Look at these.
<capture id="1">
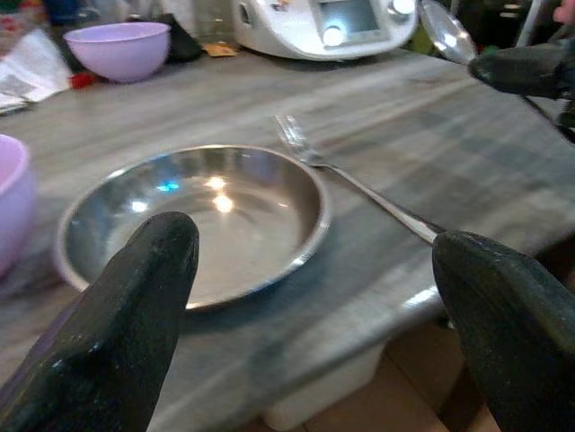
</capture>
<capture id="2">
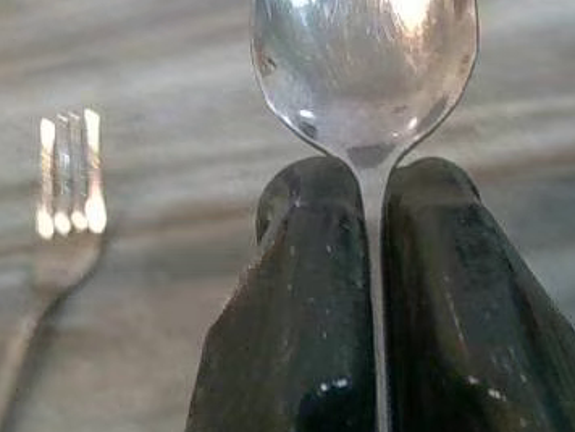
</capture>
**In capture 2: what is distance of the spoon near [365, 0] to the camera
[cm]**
11.5 cm

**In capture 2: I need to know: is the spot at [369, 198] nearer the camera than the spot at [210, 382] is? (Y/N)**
N

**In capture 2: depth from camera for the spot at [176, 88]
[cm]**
30.0 cm

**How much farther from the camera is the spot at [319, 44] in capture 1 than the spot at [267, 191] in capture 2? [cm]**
42.3 cm

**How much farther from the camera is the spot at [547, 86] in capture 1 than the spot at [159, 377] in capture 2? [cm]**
4.0 cm

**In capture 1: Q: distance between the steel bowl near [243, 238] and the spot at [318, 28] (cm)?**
41.5 cm

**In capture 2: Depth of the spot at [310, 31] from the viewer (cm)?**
11.8 cm

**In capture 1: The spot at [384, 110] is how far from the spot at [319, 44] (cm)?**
17.8 cm

